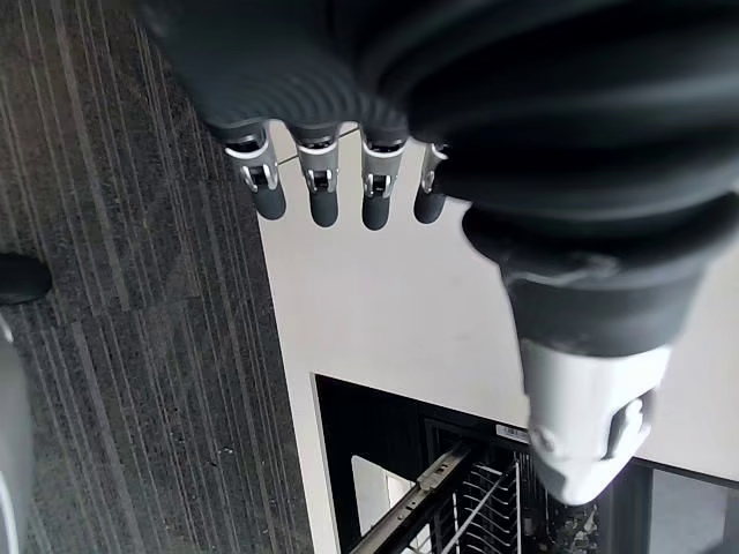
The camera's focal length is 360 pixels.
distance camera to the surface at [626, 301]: 5.1 cm
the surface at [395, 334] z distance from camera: 55.2 cm
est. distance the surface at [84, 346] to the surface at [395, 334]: 47.3 cm
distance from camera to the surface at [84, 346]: 55.0 cm
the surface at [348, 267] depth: 59.5 cm
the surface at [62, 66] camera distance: 51.6 cm
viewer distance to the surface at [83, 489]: 55.5 cm
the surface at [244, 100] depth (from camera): 6.8 cm
